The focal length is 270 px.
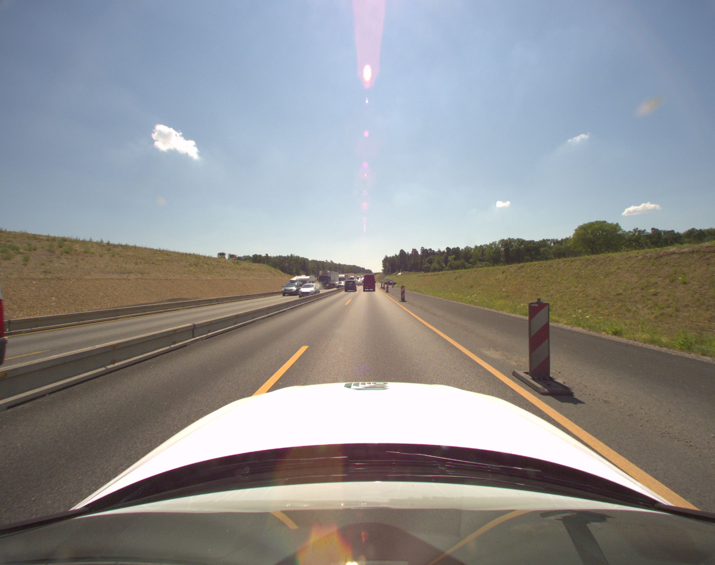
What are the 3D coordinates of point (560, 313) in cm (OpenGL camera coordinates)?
(942, -153, -1274)

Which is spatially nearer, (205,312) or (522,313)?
(522,313)

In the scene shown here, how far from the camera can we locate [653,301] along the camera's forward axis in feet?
33.5

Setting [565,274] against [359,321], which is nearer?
[359,321]

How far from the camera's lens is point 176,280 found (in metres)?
54.8

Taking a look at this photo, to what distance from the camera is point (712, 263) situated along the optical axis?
1007 cm

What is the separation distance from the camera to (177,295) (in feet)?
159

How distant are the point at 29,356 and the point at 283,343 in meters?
4.18

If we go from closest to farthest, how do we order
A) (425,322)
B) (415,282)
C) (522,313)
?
(425,322) → (522,313) → (415,282)

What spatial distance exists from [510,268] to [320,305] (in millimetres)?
18609

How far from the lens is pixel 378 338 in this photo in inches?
281

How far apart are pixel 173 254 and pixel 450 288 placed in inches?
3075

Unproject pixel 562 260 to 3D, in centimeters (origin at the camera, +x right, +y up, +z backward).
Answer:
(1417, 143, -1899)

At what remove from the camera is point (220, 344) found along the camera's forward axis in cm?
684

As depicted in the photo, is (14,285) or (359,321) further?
(359,321)

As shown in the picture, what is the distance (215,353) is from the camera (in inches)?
235

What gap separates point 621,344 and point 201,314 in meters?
16.3

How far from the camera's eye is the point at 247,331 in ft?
28.2

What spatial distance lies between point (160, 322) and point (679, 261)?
21954 millimetres

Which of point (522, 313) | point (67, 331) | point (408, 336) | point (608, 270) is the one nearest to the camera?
point (67, 331)

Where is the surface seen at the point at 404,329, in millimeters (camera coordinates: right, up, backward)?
(1344, -1527, -8535)

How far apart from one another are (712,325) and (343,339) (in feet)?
35.4

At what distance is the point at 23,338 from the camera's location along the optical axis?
434cm
